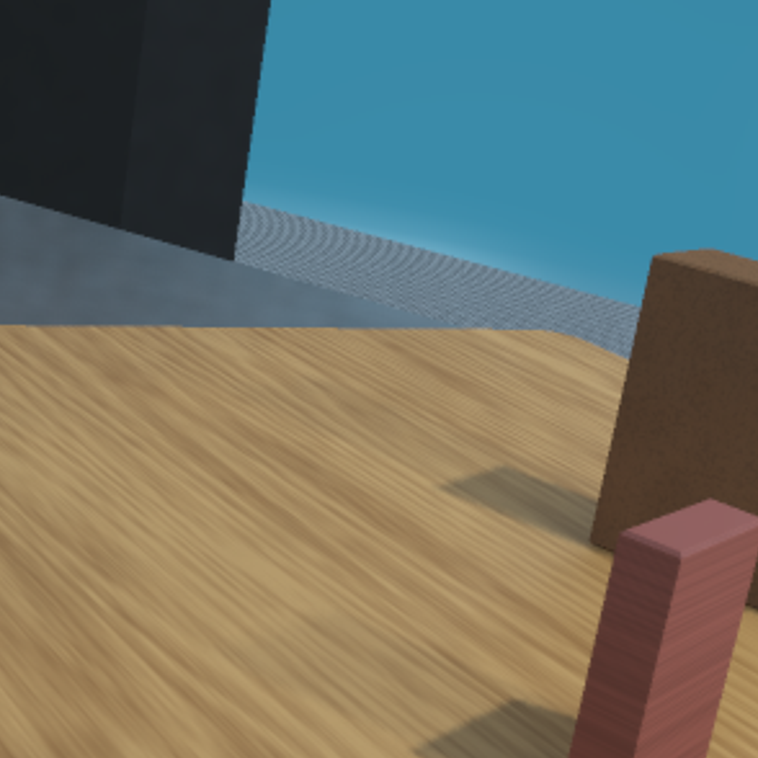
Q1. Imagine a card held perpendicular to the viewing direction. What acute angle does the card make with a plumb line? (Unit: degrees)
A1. around 15 degrees

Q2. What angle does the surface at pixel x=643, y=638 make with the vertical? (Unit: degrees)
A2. around 0 degrees

